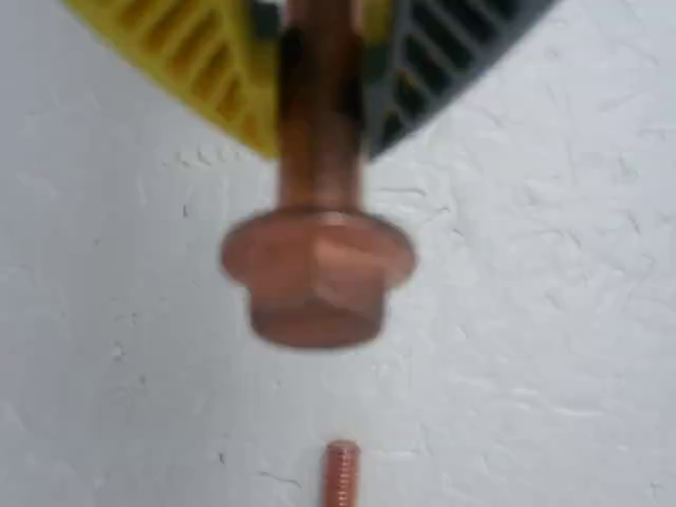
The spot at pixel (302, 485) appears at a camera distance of 23.8cm.
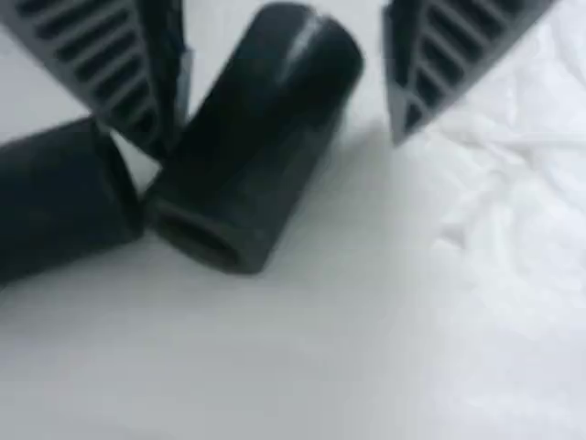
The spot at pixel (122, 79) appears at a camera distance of 9.2cm.
